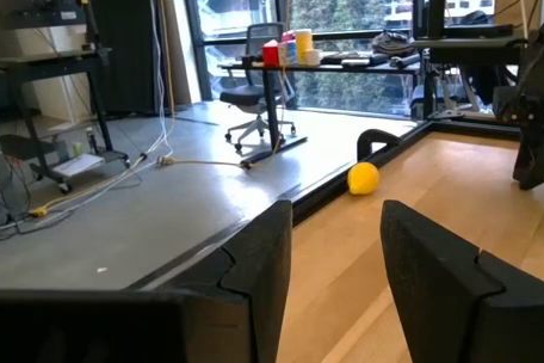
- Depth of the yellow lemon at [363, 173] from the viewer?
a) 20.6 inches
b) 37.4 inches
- a
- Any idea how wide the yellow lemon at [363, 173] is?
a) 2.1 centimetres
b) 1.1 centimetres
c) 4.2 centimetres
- c
